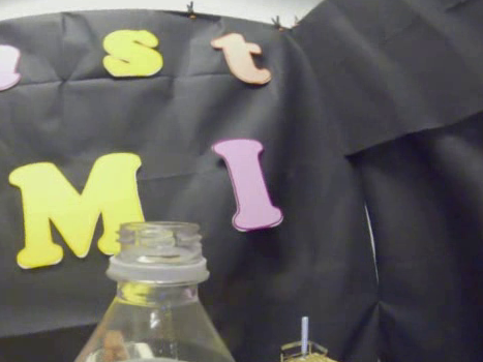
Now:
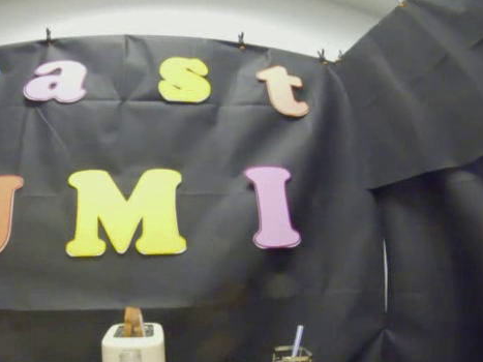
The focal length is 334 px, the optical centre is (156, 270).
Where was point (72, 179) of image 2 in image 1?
[14, 177]
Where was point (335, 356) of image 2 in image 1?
[334, 339]
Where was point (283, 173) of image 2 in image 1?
[255, 145]
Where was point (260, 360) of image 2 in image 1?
[258, 358]
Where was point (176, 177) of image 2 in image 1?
[134, 161]
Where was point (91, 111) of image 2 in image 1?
[28, 97]
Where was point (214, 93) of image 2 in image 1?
[167, 65]
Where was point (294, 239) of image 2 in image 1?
[276, 217]
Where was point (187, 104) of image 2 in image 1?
[138, 79]
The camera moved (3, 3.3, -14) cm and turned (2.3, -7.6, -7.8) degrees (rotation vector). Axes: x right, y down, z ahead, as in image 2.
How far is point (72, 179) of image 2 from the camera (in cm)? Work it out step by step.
Match in image 1: (14, 177)
Lens distortion: too large to triangulate
Depth ~ 89.7 cm
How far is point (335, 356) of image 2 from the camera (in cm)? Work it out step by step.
Match in image 1: (334, 339)
Lens distortion: too large to triangulate
Depth ~ 92.4 cm
